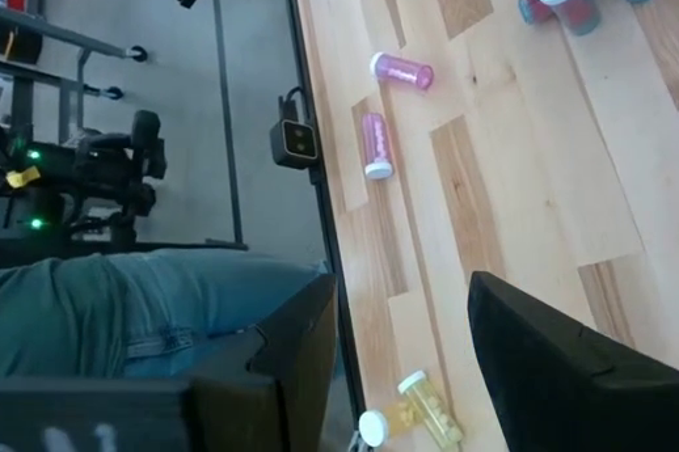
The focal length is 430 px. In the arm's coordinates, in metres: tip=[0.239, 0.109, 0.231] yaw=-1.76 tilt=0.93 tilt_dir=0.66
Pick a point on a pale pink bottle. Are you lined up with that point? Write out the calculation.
Pale pink bottle: pixel (392, 67)
Spot straight below the gripper: (638, 300)
Gap right in the image ≈ -0.175 m
Gap up in the image ≈ 0.224 m
Image right, in the arm's axes = (cos(yaw), sin(yaw)) = (cos(-1.76), sin(-1.76)) = (-0.188, -0.982)
Image up, in the arm's axes = (-sin(yaw), cos(yaw)) = (0.982, -0.188)
Move = gap right × image right + gap up × image up = -0.175 × (-0.188, -0.982) + 0.224 × (0.982, -0.188) = (0.253, 0.130) m
New position = tip + move = (0.239, 0.109) + (0.253, 0.130) = (0.492, 0.239) m
Length of the move = √(0.253² + 0.130²) = 0.284 m
Lined up (within 0.02 m)? 0.284 ≥ 0.02, so no
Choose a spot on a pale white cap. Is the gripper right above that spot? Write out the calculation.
Pale white cap: pixel (378, 169)
Spot straight below the gripper: (638, 300)
Gap right in the image ≈ -0.197 m
Gap up in the image ≈ 0.125 m
Image right, in the arm's axes = (cos(yaw), sin(yaw)) = (cos(-1.76), sin(-1.76)) = (-0.188, -0.982)
Image up, in the arm's axes = (-sin(yaw), cos(yaw)) = (0.982, -0.188)
Move = gap right × image right + gap up × image up = -0.197 × (-0.188, -0.982) + 0.125 × (0.982, -0.188) = (0.160, 0.170) m
New position = tip + move = (0.239, 0.109) + (0.160, 0.170) = (0.399, 0.279) m
Length of the move = √(0.160² + 0.170²) = 0.233 m
Lined up (within 0.02 m)? 0.233 ≥ 0.02, so no
